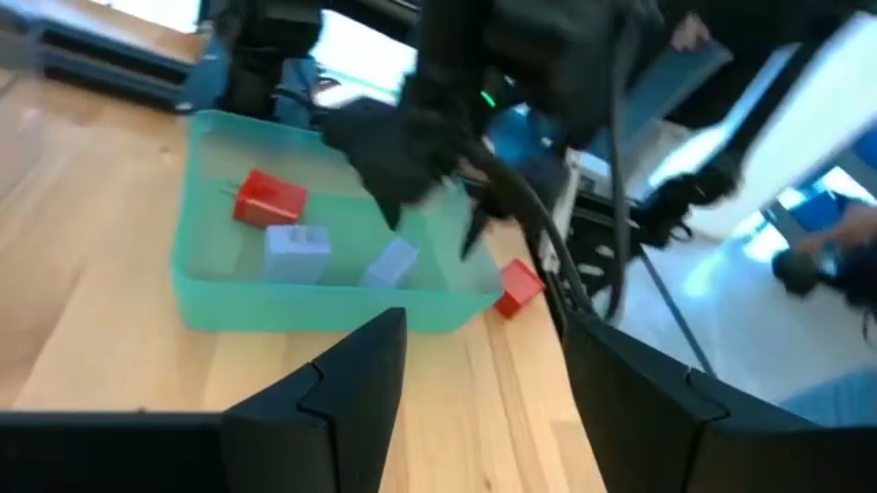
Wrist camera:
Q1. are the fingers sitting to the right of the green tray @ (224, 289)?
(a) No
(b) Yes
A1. (b) Yes

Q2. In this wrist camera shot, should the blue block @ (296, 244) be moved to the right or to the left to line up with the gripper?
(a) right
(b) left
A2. (a) right

